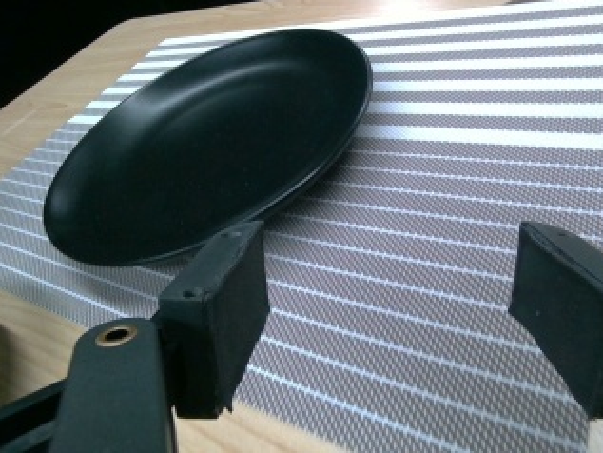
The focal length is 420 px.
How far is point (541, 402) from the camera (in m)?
0.128
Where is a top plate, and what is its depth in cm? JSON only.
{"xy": [210, 147], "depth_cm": 27.3}
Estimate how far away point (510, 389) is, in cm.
13.4
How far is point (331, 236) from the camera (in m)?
0.199
